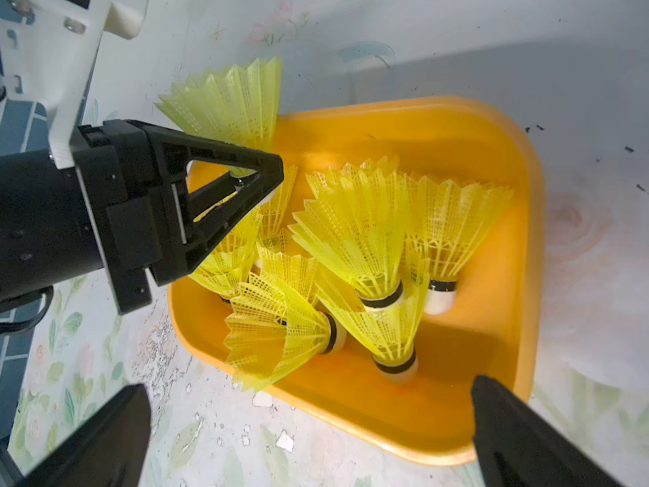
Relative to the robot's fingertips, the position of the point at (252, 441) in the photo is lower.
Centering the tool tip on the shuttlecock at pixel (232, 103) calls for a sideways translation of 0.04 metres left.
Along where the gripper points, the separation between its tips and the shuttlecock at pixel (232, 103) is 0.15 metres.
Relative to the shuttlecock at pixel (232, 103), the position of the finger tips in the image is lower.
